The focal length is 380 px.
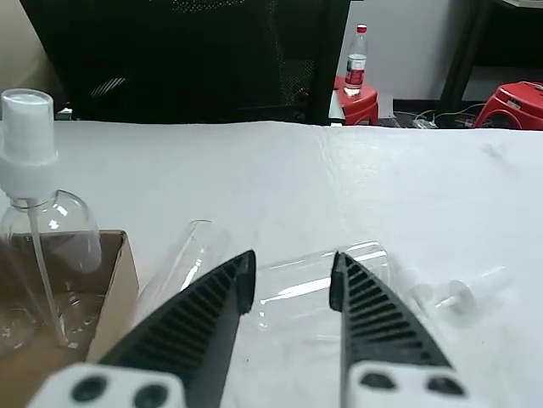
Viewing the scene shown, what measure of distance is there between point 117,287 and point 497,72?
1.986 m

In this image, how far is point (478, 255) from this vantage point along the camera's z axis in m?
0.298

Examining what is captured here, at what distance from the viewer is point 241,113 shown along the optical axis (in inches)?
23.14

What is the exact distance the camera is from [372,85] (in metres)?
1.838

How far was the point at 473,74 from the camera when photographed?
1740 mm

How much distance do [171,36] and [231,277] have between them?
479mm

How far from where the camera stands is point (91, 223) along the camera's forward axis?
20.3cm

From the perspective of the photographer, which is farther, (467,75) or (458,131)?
(467,75)

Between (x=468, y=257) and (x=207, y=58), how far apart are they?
1.366 feet

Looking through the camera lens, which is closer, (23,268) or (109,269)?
(23,268)

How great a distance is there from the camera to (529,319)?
0.833 ft

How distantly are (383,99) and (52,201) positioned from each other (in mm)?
1861

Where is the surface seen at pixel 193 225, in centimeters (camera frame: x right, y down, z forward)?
(-7.0, 1.7, 31.0)

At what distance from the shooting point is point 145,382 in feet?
0.228

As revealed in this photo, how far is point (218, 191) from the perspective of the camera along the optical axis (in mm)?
346

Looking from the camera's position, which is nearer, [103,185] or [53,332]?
[53,332]

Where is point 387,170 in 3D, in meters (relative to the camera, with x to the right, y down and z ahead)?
(0.108, -0.034, 0.384)

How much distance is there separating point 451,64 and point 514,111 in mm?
550

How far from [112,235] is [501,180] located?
35.5cm

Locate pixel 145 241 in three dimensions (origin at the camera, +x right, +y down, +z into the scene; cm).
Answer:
(-10.2, 2.9, 29.4)

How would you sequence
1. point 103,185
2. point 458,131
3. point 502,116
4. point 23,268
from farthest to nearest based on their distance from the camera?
point 502,116 → point 458,131 → point 103,185 → point 23,268

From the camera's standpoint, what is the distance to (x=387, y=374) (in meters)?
0.075

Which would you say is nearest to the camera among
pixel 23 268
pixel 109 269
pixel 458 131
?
pixel 23 268
